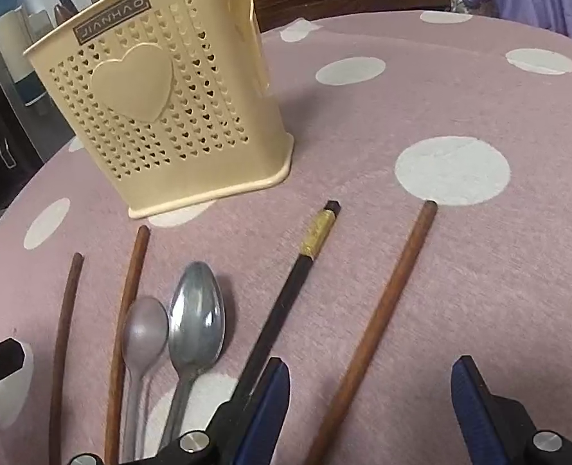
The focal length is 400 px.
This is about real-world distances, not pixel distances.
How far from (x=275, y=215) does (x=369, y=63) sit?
22.0 cm

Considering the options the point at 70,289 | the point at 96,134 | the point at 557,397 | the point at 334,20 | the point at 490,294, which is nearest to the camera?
the point at 557,397

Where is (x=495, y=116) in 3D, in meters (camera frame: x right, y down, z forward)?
(0.146, -0.087, 0.246)

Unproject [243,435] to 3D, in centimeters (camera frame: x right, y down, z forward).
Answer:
(-1.1, 4.4, 7.9)

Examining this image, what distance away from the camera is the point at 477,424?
0.246 feet

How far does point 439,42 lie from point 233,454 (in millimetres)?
427

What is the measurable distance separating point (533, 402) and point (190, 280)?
161mm

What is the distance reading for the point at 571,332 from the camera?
127 millimetres

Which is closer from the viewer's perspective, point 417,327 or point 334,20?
point 417,327

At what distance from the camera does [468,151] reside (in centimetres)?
22.7

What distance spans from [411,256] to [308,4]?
674 mm

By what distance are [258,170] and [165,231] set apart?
77 mm

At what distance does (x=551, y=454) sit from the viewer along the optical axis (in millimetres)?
54

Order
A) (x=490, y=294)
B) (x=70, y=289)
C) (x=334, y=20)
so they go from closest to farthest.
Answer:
1. (x=490, y=294)
2. (x=70, y=289)
3. (x=334, y=20)

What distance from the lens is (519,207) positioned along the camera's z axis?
7.20 inches

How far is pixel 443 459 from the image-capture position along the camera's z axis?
0.115m

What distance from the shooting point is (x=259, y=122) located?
0.770 feet

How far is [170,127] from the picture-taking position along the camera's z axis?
0.771 ft

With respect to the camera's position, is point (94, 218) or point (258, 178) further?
point (94, 218)

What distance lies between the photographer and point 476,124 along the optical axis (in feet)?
0.804

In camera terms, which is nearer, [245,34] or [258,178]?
[245,34]

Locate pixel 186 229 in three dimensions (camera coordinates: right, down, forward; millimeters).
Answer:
(-67, -2, 259)

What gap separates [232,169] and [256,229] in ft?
0.158
